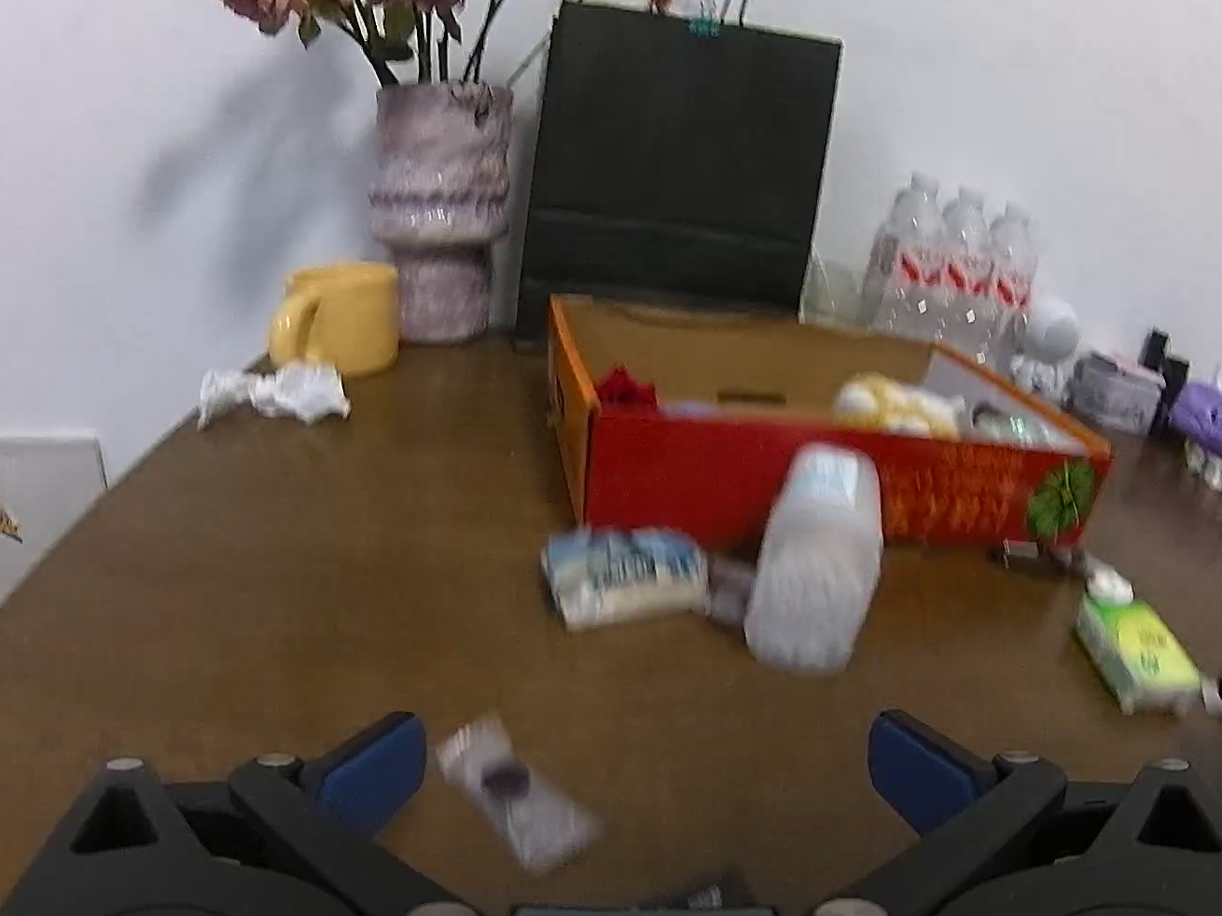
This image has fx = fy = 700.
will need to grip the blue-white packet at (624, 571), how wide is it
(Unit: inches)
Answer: 1.5
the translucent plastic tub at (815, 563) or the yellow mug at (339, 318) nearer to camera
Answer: translucent plastic tub
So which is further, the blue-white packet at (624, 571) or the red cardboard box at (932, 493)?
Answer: red cardboard box
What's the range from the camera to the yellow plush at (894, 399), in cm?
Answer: 41.7
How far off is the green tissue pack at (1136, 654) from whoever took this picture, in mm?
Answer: 267
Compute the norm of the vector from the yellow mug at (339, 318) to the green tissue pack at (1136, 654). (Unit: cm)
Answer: 55.4
